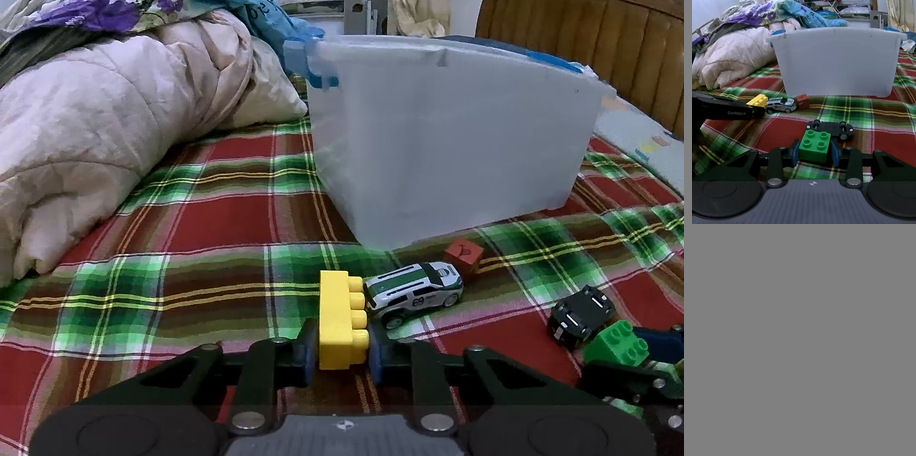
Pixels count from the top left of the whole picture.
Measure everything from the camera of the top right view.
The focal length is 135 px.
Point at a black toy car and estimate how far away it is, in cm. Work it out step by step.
Pixel: (831, 128)
Endpoints: (810, 121), (852, 134)
Apparent size = sqrt((852 - 810)^2 + (134 - 121)^2) = 44 px
Real size: about 6.3 cm
Distance = focal length * real size / apparent size = 135 * 6.3 / 44 = 19.3 cm
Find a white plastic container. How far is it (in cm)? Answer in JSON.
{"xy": [837, 61], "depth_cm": 23.4}
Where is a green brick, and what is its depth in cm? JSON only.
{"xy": [814, 145], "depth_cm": 13.2}
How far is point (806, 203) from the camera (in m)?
0.042
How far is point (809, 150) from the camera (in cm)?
12.7
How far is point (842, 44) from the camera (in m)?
0.210
